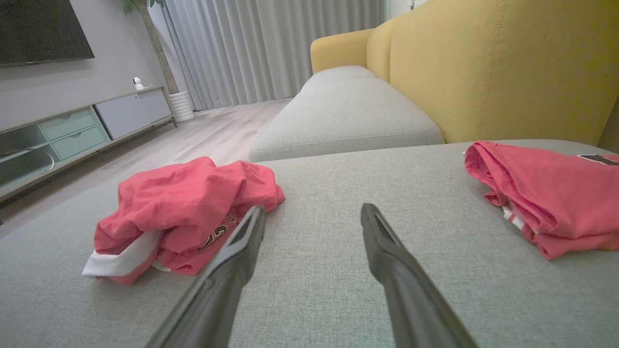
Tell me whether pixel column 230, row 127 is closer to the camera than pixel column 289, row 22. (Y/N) Y
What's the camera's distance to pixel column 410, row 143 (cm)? 61.3
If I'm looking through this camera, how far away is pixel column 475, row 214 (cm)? 23.8
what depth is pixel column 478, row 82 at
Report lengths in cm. 50.9
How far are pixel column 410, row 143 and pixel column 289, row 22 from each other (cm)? 341.0
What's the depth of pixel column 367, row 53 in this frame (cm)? 244.5
